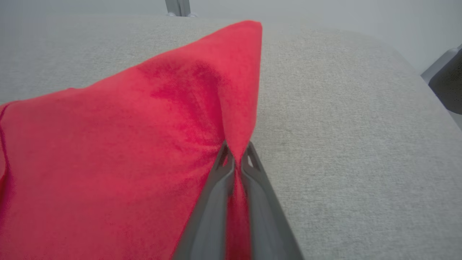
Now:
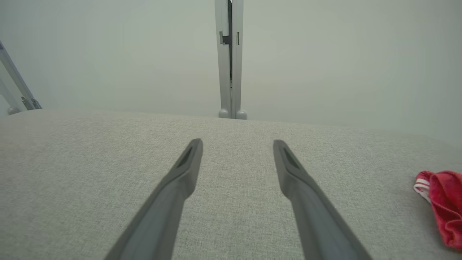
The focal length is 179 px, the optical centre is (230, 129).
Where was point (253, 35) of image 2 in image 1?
out of view
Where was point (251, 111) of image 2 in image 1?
[201, 12]
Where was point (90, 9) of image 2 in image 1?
out of view
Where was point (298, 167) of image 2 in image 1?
on the gripper
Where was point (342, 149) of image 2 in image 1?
[273, 42]
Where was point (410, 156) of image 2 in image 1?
[337, 49]
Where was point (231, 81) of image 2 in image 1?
out of view
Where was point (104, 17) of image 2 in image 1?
out of view
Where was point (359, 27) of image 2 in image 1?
out of view
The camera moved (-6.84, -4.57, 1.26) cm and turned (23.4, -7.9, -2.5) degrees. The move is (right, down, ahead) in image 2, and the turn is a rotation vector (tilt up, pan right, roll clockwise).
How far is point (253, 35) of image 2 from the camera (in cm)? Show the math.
In image 1: out of view, so can't triangulate
Estimated depth ≈ 52.5 cm
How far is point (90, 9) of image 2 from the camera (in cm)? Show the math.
In image 1: out of view, so can't triangulate
Estimated depth ≈ 56.7 cm
